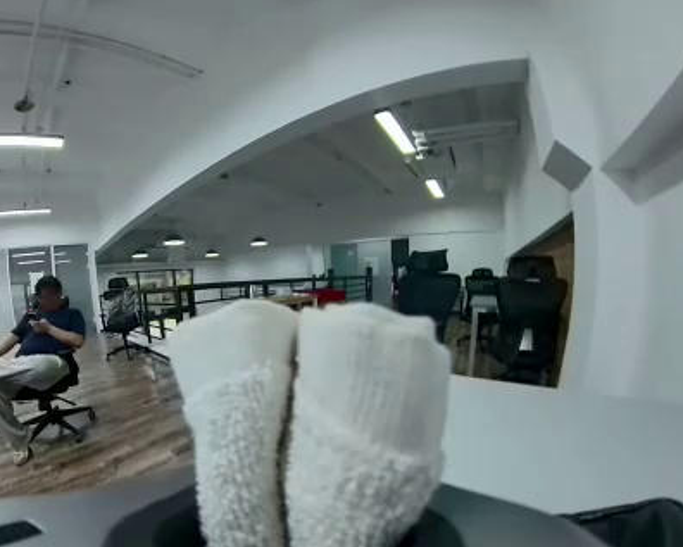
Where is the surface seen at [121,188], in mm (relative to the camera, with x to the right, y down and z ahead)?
(-3764, -1712, 3643)

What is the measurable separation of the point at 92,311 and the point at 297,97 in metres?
6.49

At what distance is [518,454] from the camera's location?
10.89 inches

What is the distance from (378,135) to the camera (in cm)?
429.7

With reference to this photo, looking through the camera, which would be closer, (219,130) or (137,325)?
(219,130)

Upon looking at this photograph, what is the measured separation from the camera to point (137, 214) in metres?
3.21

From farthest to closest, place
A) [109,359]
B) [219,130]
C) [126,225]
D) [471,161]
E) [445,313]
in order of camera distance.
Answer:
1. [471,161]
2. [126,225]
3. [109,359]
4. [219,130]
5. [445,313]

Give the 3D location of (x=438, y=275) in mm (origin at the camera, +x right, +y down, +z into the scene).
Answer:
(665, -1, 1785)

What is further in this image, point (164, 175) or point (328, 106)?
point (164, 175)

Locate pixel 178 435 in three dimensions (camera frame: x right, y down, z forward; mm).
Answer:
(-1088, 1075, 1308)

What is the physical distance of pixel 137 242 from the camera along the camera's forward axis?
195.95 inches

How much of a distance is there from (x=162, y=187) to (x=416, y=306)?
3.16 meters

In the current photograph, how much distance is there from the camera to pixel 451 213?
19.486ft

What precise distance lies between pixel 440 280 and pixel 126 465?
230.9 cm

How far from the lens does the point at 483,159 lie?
14.741ft

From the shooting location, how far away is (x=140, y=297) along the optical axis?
333.9 cm

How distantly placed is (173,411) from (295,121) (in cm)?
243.5

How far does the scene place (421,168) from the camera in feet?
14.23

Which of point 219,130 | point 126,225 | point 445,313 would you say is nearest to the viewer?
point 445,313

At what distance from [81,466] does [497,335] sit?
3.00m

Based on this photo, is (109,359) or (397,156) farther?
(397,156)

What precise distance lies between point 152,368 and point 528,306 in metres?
3.90

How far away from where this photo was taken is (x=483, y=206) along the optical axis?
5.58 meters
